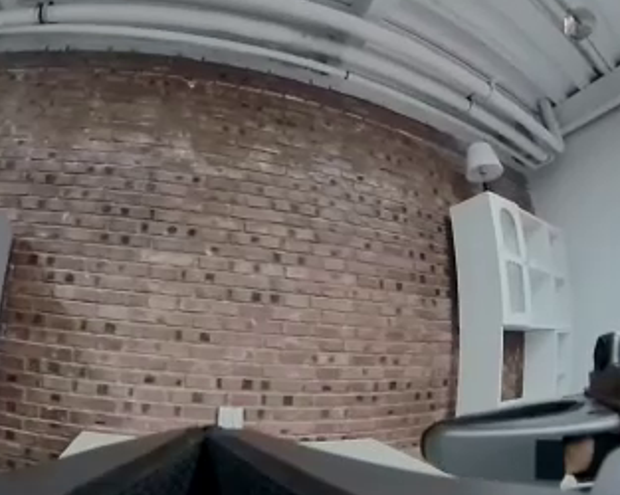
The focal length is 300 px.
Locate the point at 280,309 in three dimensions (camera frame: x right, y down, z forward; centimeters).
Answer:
(-11.3, 25.2, 120.5)

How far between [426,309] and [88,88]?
1994 millimetres

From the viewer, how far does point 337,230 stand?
1.446 metres

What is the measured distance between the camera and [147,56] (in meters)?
1.261

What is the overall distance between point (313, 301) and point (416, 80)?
137.3 centimetres

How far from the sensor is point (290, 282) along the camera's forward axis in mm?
1259

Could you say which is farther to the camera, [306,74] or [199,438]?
[306,74]

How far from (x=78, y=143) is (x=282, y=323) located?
3.808 ft

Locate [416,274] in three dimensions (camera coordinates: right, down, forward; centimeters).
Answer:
(55.7, 13.0, 162.0)

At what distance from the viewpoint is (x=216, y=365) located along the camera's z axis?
1.024m

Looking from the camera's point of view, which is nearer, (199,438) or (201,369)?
(199,438)

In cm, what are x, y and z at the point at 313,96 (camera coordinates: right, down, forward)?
(5.7, -83.8, 165.3)

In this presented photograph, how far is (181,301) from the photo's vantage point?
102.3 centimetres

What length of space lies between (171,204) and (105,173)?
31.0 cm

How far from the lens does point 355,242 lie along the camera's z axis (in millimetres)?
1477

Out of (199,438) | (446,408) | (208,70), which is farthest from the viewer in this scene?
(446,408)

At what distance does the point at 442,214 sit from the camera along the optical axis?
1857 millimetres

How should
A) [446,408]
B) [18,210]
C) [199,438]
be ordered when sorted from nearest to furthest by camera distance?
[199,438] → [18,210] → [446,408]

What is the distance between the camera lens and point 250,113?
4.647 ft

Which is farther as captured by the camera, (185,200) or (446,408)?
(446,408)

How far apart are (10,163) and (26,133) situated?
161 mm

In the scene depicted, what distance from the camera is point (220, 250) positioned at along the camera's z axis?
3.782 ft

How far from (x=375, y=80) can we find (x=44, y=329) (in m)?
2.026
